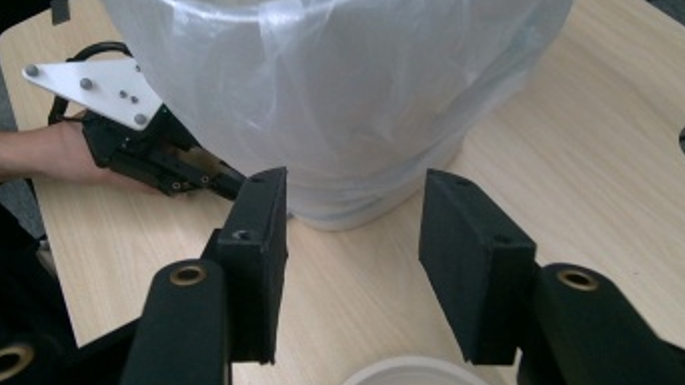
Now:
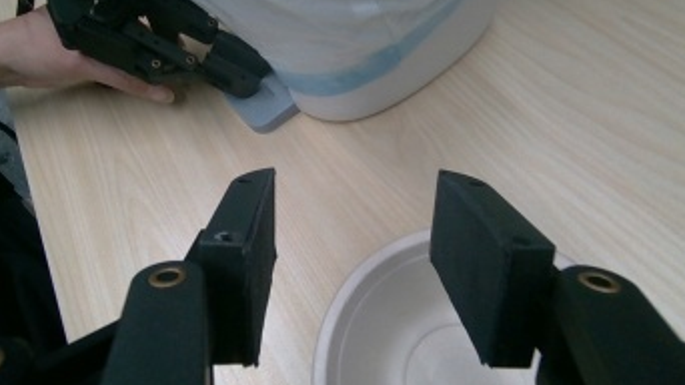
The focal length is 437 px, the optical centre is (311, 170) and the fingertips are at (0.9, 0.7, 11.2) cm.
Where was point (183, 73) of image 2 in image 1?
[199, 190]
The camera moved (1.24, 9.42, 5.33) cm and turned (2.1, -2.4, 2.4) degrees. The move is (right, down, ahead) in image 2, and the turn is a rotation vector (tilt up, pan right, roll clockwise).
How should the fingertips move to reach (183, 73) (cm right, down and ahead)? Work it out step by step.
Same point in image 1: (199, 190)
Lens distortion: small
Without the rotation = (199, 190) rotated by (-2.1, 2.4, -2.4) degrees = (219, 210)
Shift in y = 210 - 73 = 137 px
Pixels from centre = 210 - 170 = 40 px
Depth = (focal length × move down - pixels from centre × move ahead) / shift = (437 × 9.42 - 40 × 5.33) / 137 = (4116.54 - 213.2) / 137 = 3903.34 / 137 = 28.5 cm
Right of the camera = (x - centre x) × depth / focal length = (183 - 311) × 28.5 / 437 = -8.3 cm
Down from the camera = (y - centre y) × depth / focal length = (73 - 170) × 28.5 / 437 = -6.3 cm
Offset = (right, down, depth) - fingertips = (-8.3, -6.3, 28.5) - (0.9, 0.7, 11.2) = (-9.2, -7.0, 17.3) cm
Would closing now pinch that exact spot? no
